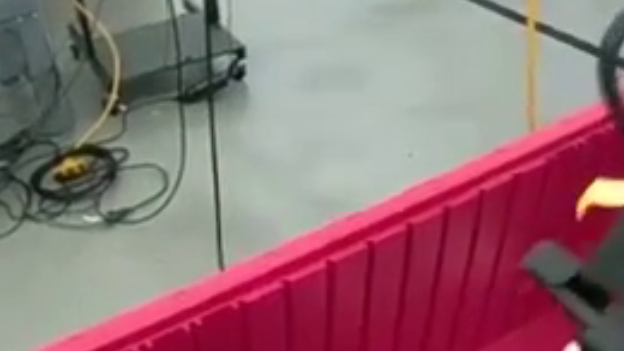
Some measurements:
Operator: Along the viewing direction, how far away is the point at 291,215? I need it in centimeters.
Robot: Approx. 233.9 centimeters
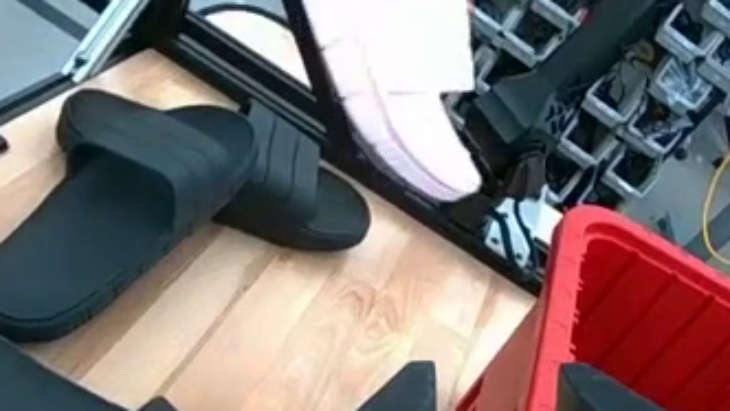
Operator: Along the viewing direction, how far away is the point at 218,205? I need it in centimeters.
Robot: Approx. 53.6 centimeters
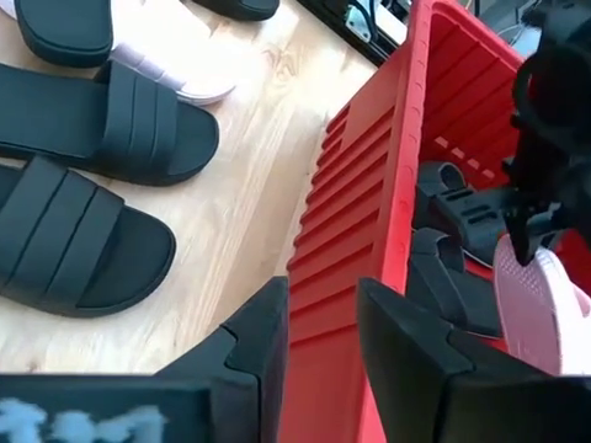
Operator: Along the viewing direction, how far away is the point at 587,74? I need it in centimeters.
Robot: Approx. 23.0 centimeters
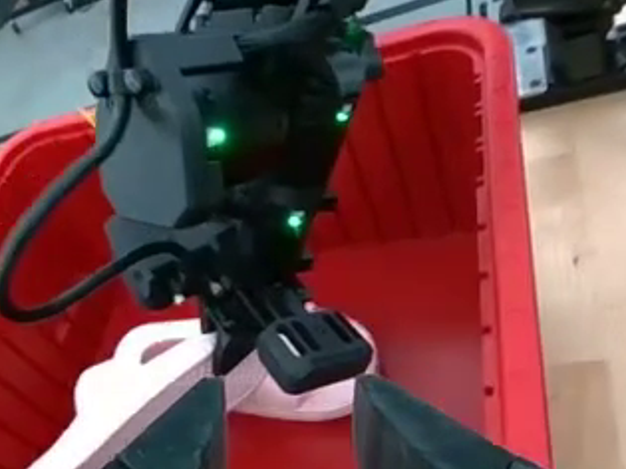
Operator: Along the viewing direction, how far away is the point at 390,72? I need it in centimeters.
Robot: Approx. 48.1 centimeters
